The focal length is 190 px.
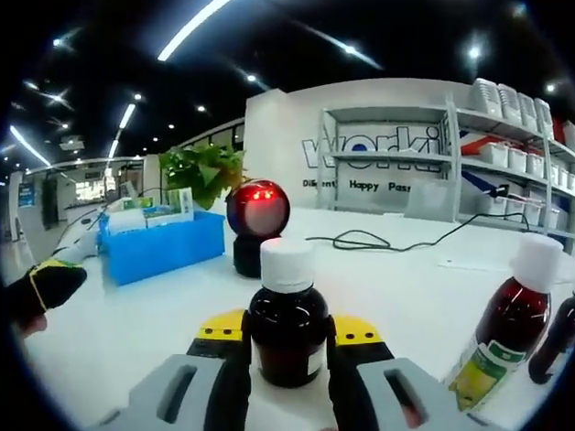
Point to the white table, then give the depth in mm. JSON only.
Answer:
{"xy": [397, 297], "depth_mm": 196}

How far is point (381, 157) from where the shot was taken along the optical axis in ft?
6.48

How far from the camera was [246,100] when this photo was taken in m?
3.19

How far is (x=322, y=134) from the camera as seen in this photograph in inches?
84.96

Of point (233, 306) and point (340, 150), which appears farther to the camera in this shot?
point (340, 150)

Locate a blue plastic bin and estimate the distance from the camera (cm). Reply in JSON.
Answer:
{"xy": [164, 241], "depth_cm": 25.8}

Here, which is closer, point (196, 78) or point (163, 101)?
point (196, 78)

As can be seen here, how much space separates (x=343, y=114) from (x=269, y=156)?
1.39 m

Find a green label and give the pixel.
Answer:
[501,355]

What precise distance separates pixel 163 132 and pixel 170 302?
572.7cm

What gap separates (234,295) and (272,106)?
3.29 metres

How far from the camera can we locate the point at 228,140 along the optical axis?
4148 mm

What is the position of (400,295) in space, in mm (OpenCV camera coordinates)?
(143, 101, 201)

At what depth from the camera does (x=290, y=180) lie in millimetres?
2904

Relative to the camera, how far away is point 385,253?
0.35m

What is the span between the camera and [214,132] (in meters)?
4.39

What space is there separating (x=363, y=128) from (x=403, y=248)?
92.97 inches

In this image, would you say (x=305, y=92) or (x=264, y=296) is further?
(x=305, y=92)

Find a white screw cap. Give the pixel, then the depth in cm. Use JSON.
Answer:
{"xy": [287, 263], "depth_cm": 9.1}

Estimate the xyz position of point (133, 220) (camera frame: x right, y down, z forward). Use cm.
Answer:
(-26.6, 0.7, 25.7)

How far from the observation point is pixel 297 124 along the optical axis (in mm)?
2721
